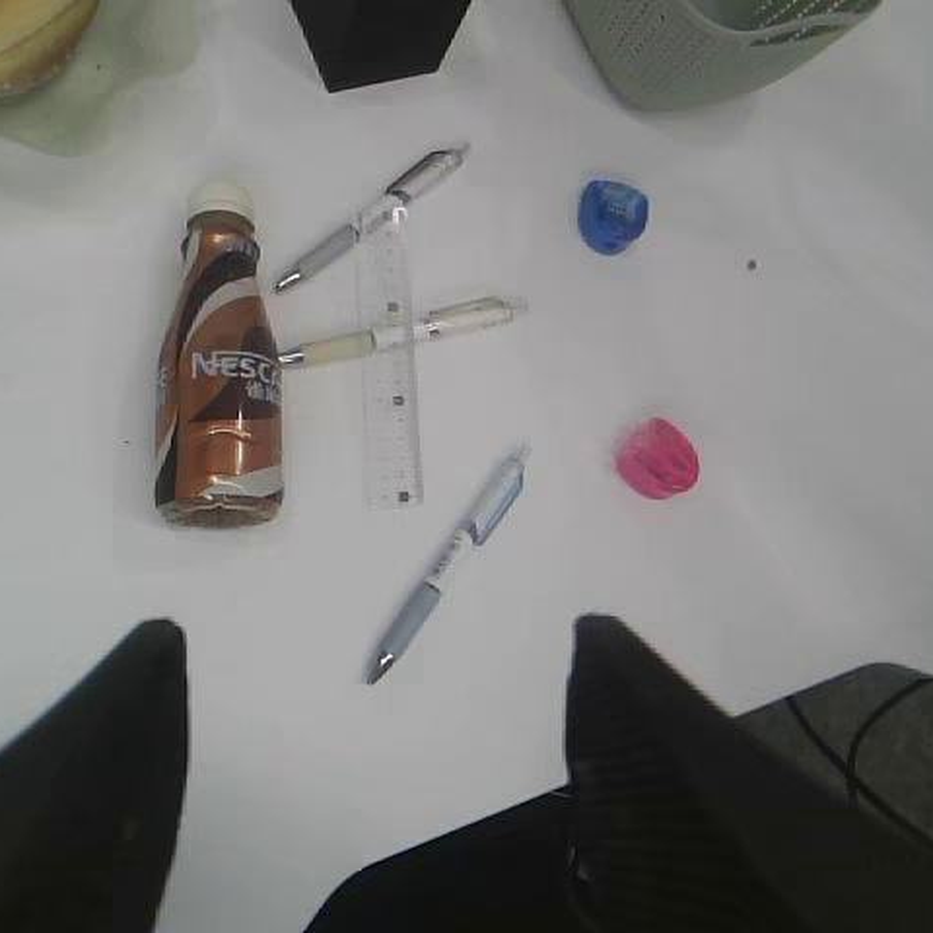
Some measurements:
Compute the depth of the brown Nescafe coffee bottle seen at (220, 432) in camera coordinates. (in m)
0.41 m

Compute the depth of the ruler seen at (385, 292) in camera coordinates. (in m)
0.50 m

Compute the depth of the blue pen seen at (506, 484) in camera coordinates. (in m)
0.49 m

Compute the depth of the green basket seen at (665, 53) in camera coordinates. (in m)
0.53 m

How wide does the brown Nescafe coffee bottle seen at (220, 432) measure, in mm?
51 mm

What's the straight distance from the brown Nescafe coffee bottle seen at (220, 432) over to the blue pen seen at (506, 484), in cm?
16 cm

